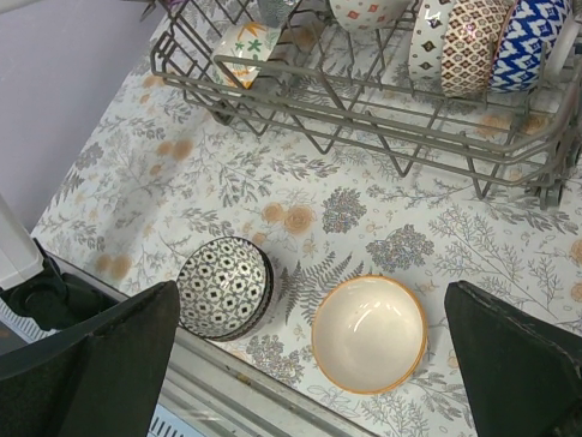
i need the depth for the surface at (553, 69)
42.2 centimeters.
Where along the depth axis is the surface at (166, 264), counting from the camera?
66.0 centimeters.
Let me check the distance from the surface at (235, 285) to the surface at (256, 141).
24.9 centimeters.
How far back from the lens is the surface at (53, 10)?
82.7 centimeters.
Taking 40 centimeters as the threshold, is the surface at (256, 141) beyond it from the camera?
Yes.
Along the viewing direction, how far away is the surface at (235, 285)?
51.2 centimeters.
